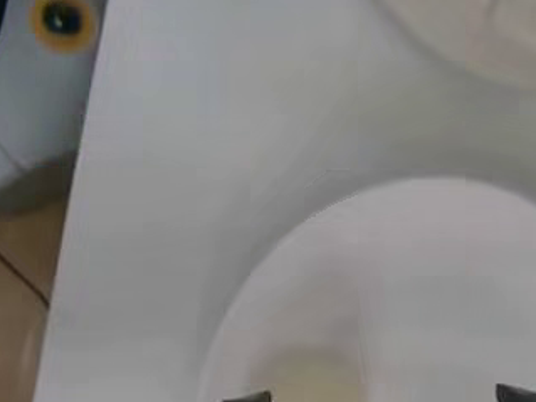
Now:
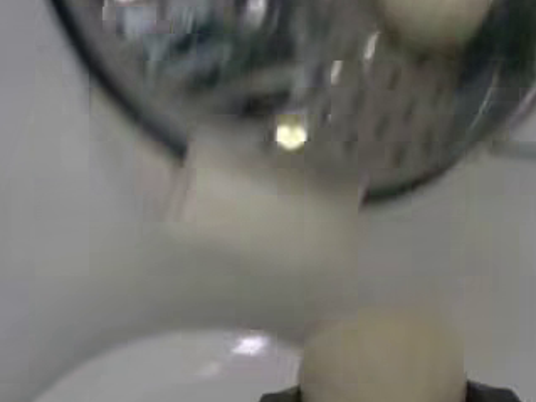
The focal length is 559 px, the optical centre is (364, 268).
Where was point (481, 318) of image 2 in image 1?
out of view
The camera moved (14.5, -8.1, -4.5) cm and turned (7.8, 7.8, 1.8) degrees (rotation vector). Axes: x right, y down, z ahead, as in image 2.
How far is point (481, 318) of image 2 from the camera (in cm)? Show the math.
In image 1: out of view, so can't triangulate
Estimated depth ≈ 53.9 cm
